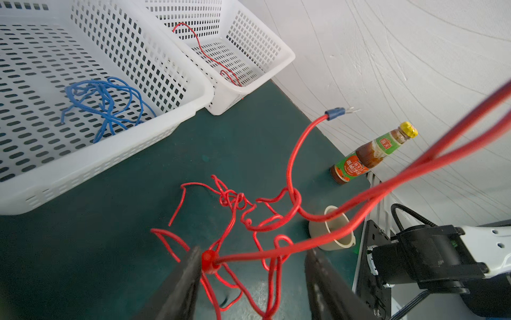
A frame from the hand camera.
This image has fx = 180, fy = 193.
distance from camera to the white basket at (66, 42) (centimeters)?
Roughly 29.3 cm
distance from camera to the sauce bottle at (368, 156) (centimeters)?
Roughly 40.4 cm
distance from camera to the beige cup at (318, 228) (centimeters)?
Roughly 31.3 cm
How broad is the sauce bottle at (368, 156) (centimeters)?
Roughly 4.7 cm
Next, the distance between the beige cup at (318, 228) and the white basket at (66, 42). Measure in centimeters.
Roughly 51.2 cm
